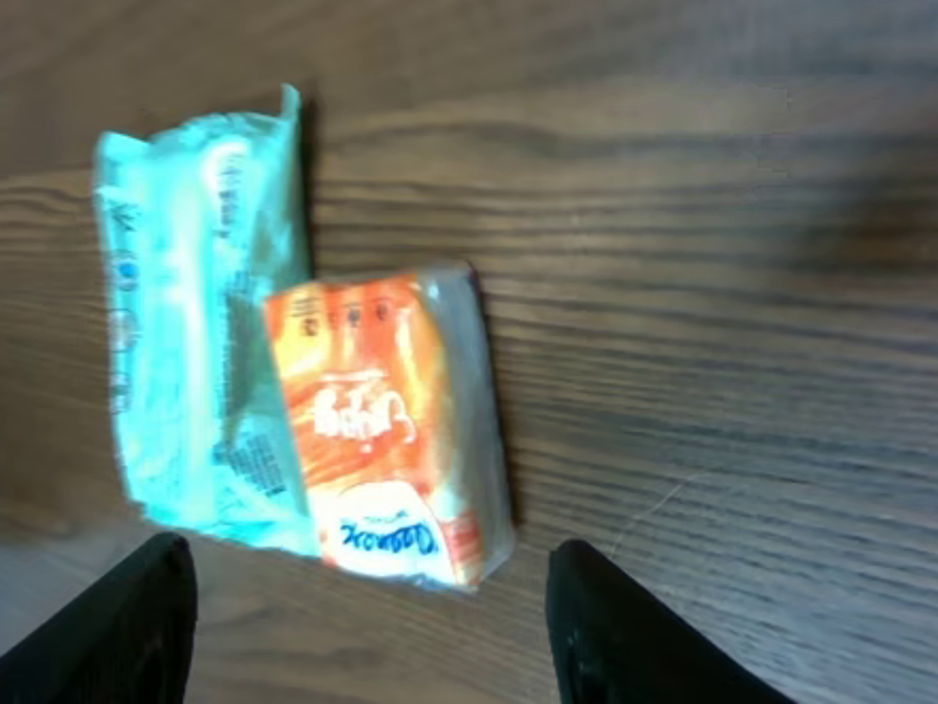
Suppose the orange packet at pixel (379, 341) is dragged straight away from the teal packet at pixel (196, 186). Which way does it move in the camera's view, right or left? right
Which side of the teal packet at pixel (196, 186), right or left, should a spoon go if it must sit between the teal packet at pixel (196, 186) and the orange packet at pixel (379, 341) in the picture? right
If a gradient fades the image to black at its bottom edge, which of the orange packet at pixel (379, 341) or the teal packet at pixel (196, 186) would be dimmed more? the orange packet
